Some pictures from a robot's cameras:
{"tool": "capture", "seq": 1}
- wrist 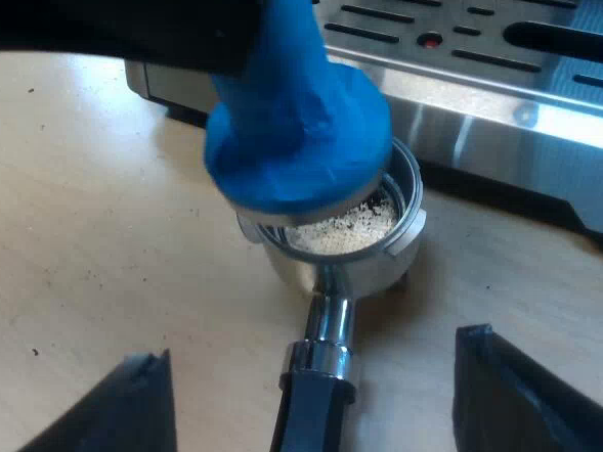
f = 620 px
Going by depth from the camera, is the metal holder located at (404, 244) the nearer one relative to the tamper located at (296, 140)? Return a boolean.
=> false
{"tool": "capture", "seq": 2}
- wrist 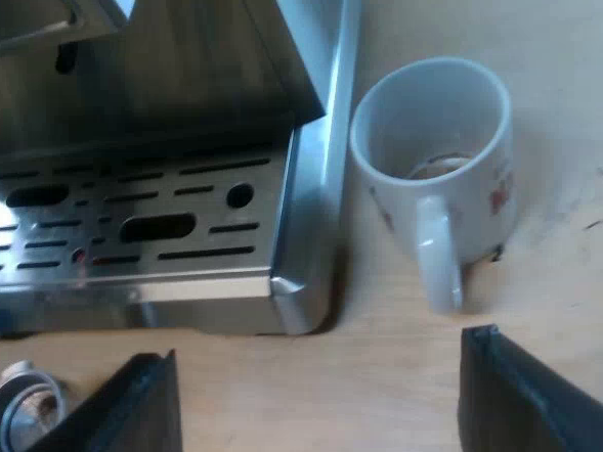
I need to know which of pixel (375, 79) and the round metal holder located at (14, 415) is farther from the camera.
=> pixel (375, 79)
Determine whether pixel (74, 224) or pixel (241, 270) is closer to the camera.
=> pixel (241, 270)
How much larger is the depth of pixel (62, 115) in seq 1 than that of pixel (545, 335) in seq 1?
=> about 0.133 m
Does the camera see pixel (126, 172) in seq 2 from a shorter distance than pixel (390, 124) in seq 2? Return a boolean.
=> false
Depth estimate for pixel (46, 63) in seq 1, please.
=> about 0.406 m
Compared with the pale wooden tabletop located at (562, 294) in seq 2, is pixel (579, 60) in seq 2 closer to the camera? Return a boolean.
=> false
